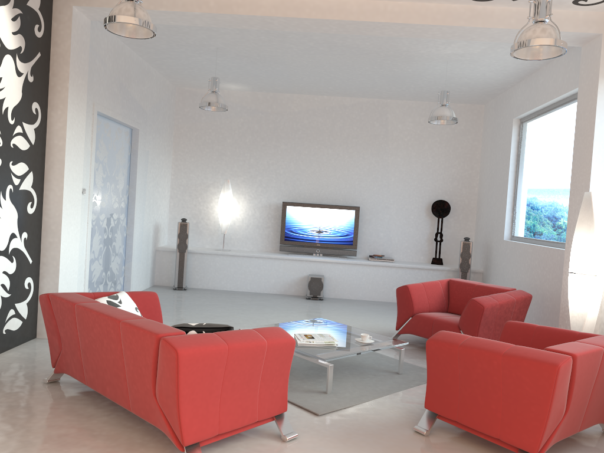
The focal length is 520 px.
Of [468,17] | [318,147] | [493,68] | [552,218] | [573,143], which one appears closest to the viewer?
[468,17]

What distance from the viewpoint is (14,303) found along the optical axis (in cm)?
482

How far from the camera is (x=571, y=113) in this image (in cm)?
618

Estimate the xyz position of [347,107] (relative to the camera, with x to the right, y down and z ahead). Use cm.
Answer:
(81, -213, 931)

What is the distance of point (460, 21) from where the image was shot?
16.4 ft

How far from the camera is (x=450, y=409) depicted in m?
3.47

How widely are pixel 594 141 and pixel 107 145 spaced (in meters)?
5.66

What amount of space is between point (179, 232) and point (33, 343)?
12.1 ft

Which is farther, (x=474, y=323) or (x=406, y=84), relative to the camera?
(x=406, y=84)

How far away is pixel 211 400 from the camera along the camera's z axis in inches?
116

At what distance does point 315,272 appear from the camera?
882cm

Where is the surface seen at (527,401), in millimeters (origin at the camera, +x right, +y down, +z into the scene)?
(1309, 1021, 3044)

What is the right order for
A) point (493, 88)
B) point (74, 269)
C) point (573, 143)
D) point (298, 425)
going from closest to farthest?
point (298, 425), point (74, 269), point (573, 143), point (493, 88)

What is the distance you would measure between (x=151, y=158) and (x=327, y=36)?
3.68 meters

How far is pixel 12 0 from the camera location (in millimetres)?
4483

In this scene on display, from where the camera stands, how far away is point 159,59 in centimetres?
764

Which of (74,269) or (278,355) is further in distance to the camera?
(74,269)

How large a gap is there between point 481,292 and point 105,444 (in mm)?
4298

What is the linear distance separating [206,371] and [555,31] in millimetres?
3270

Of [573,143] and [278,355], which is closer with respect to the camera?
[278,355]

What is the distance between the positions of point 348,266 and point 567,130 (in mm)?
3935

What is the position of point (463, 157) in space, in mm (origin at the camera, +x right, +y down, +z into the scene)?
(2857, -1228, 9265)

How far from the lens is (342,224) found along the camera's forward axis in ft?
30.0
